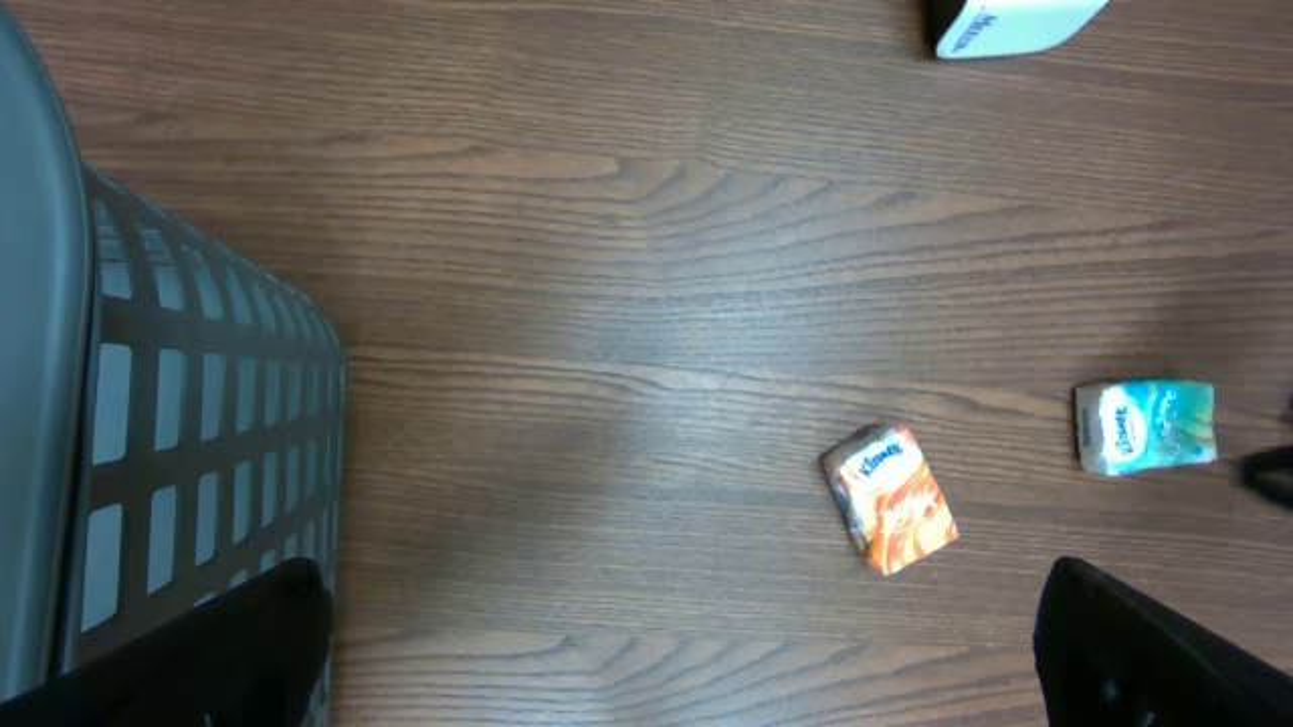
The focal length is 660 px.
The length of the orange packet is about 8 centimeters.
Side to side, the width of the orange packet is about 5 centimeters.
In this image, the depth of the orange packet is roughly 37 centimeters.
